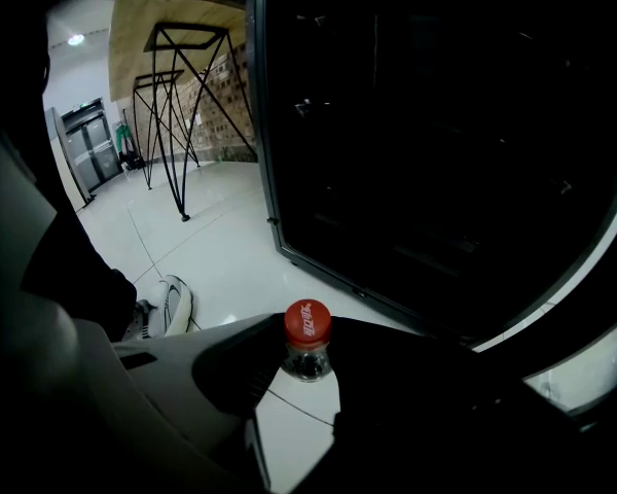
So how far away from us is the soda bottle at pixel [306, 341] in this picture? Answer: 85 mm.
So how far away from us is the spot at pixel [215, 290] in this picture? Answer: 282 mm.
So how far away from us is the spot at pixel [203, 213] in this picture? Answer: 516 mm.
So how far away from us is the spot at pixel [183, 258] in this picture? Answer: 351 mm.
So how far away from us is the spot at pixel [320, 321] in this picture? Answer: 92 mm.
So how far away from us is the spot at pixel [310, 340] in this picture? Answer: 85 mm.
